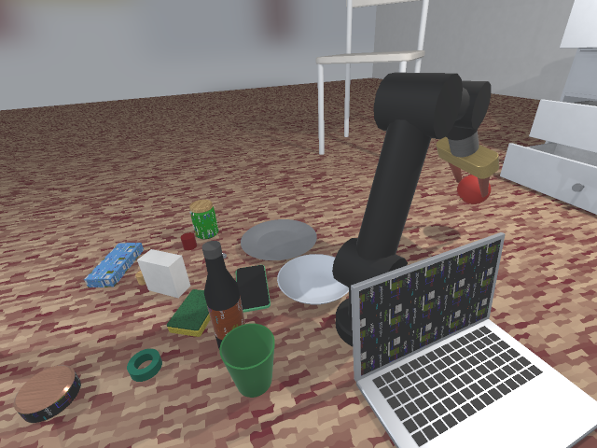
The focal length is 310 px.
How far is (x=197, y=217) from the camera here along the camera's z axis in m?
0.923

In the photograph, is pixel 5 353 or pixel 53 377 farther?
pixel 5 353

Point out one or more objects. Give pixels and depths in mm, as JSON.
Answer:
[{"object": "box", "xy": [164, 273], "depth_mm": 709}, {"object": "laptop", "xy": [457, 360], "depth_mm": 545}, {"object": "plate", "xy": [278, 240], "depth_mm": 933}, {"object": "sponge", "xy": [190, 315], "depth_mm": 655}]

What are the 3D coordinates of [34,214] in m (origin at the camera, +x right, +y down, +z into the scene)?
(-1.017, -0.038, 1.192)

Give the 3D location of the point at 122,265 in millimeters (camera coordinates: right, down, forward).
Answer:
(-468, 110, 825)

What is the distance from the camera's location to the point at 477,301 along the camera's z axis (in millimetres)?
583

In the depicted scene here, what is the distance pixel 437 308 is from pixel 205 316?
0.453 metres

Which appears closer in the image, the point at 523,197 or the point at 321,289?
the point at 321,289

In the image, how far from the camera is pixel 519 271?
762 millimetres

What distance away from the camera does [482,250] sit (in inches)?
21.15

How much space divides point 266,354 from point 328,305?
197 mm

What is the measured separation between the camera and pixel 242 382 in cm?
48.8

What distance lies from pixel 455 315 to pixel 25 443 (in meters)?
0.733

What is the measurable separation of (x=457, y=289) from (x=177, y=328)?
1.781 feet

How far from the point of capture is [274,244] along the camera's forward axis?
916 mm

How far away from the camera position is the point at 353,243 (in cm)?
56.3

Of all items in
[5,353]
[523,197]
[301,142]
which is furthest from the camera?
[301,142]

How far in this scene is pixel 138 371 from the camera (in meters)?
0.552
